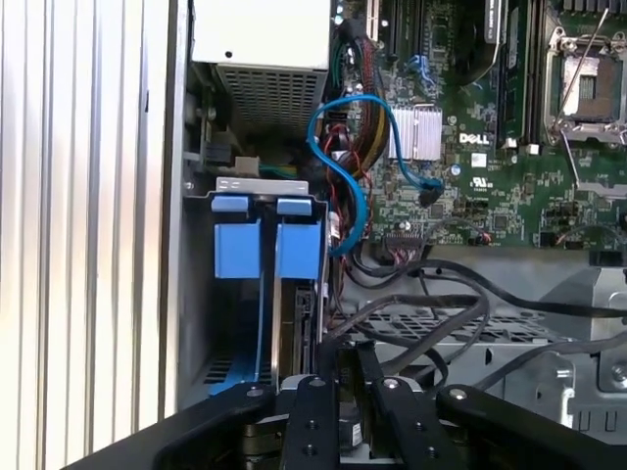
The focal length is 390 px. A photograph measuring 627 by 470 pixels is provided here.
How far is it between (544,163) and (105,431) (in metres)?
0.447

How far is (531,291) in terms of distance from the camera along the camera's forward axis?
13.89 inches

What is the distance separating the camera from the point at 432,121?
0.320 m

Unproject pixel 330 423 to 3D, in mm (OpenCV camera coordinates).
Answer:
(4, 44, 92)

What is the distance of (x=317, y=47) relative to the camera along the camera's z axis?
0.177m

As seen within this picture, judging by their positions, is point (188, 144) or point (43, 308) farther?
point (43, 308)

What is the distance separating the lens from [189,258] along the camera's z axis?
194 mm

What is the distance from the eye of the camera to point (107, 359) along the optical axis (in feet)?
1.081

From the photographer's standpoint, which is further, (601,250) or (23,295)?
(601,250)

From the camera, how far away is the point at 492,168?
1.096 feet

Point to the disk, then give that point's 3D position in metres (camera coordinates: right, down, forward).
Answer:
(299, 254), at (-0.006, 0.007, 0.187)

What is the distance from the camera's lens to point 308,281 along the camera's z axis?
0.193m

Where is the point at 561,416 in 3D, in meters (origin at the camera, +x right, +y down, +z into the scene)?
(0.128, 0.090, 0.196)

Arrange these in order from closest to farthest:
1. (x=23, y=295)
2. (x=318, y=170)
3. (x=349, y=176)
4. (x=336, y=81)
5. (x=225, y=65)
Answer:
1. (x=225, y=65)
2. (x=349, y=176)
3. (x=318, y=170)
4. (x=336, y=81)
5. (x=23, y=295)

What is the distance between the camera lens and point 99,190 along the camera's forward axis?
0.327 meters

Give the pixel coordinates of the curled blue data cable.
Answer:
[358,201]

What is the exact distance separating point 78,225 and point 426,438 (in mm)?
333

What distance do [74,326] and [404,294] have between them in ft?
0.931

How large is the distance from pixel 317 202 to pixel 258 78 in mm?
67
